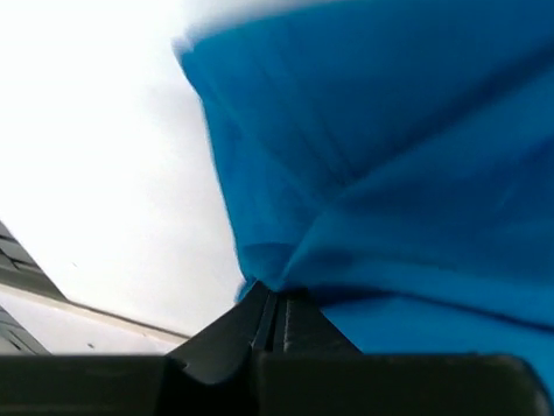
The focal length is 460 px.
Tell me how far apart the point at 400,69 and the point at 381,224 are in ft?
0.159

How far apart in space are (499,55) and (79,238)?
0.214 meters

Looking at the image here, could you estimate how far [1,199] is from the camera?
240 millimetres

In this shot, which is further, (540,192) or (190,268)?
(190,268)

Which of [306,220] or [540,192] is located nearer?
[540,192]

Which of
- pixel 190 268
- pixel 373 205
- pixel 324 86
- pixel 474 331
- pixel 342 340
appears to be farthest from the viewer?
pixel 190 268

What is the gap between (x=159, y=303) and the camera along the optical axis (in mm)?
267

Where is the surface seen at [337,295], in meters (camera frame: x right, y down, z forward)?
(0.022, 0.032, 0.163)

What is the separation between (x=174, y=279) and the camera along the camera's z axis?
0.238 meters

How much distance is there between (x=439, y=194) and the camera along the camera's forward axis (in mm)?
123

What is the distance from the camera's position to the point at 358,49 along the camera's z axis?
0.104 metres

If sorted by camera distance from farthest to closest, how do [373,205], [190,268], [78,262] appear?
[78,262] > [190,268] > [373,205]

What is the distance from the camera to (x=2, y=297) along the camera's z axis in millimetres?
343

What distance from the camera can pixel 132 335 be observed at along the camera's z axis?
0.307 meters

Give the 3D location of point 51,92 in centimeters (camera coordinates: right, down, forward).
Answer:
(-7.8, -4.0, 16.3)

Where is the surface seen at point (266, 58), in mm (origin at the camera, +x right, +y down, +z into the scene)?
(-2, -35, 111)

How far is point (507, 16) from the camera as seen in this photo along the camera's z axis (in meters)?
0.090

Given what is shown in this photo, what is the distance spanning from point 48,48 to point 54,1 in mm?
19

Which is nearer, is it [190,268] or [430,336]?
[430,336]

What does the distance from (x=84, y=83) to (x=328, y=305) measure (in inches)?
4.46

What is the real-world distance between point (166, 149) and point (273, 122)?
56 mm

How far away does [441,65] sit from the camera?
101mm
